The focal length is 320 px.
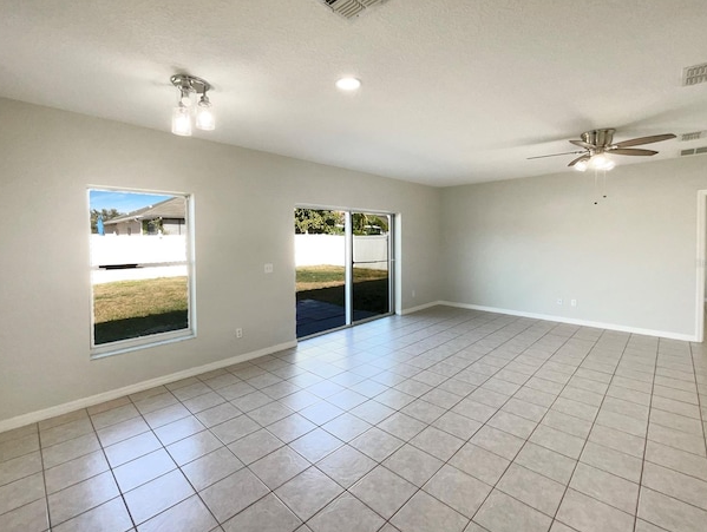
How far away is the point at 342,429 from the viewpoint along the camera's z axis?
263cm

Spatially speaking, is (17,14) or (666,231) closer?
(17,14)

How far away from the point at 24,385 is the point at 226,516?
2.30m

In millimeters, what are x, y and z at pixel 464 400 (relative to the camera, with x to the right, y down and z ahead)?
(1065, 1286, 3067)

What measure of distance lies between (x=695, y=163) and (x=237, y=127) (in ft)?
20.3

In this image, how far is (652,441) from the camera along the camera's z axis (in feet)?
7.86

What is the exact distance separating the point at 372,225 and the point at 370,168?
1.27 m

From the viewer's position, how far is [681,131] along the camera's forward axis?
11.0 ft

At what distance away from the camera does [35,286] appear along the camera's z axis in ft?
9.29

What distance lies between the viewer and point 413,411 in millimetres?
2898

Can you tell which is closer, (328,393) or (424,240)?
(328,393)

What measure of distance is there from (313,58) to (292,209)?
265 centimetres

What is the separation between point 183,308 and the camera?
383cm

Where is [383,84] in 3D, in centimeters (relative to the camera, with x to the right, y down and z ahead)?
(22, -136, 240)

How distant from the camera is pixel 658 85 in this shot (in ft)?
7.70

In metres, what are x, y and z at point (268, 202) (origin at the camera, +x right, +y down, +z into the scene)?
(-1.13, -0.85, 4.34)

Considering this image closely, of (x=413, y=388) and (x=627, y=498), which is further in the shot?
(x=413, y=388)

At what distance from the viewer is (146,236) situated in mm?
3573

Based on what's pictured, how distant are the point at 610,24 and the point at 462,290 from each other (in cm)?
581

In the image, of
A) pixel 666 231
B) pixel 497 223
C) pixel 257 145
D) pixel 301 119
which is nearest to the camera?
pixel 301 119

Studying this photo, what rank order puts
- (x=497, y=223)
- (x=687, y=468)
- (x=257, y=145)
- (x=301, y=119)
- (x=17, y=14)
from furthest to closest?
(x=497, y=223) → (x=257, y=145) → (x=301, y=119) → (x=687, y=468) → (x=17, y=14)

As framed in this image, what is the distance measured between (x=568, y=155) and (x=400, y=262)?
3.26 meters

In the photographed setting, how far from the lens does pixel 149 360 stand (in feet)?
11.3
